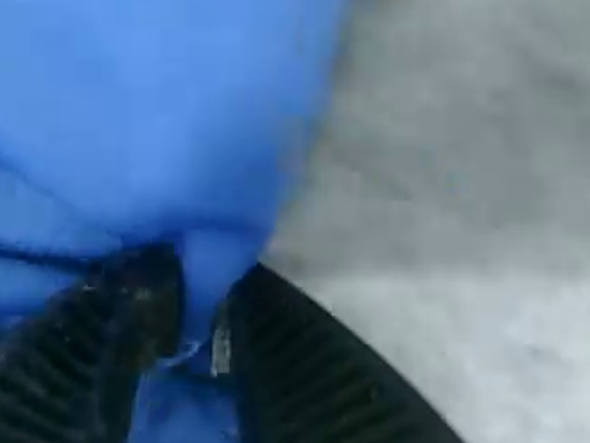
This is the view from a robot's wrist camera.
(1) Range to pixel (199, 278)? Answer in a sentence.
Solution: Pixel (199, 278) sits about 11.8 cm away.
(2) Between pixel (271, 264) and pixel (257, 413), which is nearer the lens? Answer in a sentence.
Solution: That would be pixel (257, 413).
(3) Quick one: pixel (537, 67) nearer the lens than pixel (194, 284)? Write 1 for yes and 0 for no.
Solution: 1
